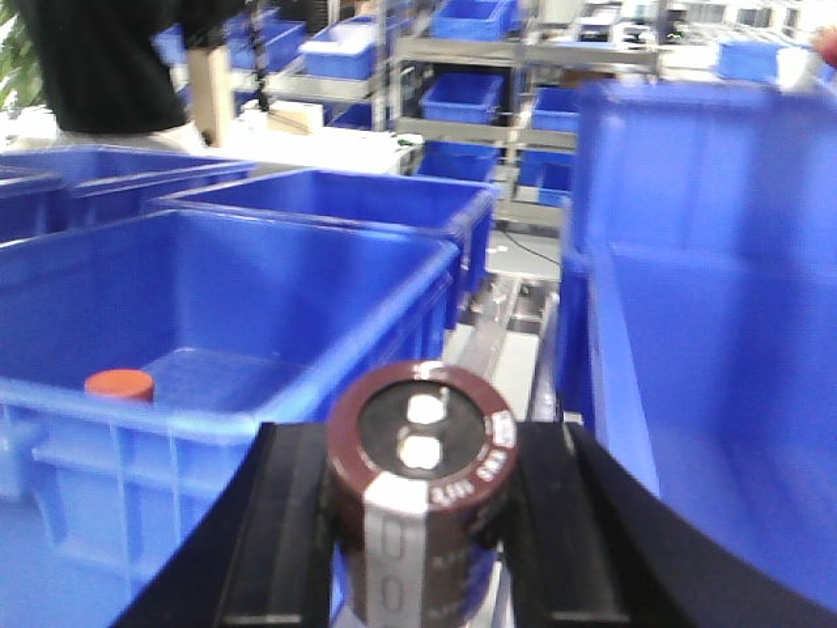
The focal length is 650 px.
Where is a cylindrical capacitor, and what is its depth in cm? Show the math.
Position in the image: (421, 478)
Edge pixels: (332, 494), (505, 494)
Span in the image = 505 - 332 = 173 px
Real span: about 2.4 cm
Distance = focal length * real span / span in the image = 650 * 2.4 / 173 = 9.0 cm
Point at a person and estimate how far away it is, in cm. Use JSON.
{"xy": [105, 59], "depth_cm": 152.3}
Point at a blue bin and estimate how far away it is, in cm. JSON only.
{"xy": [237, 295], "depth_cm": 70.1}
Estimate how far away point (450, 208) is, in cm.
102.6
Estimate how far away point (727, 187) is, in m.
0.576
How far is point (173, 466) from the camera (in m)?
0.268
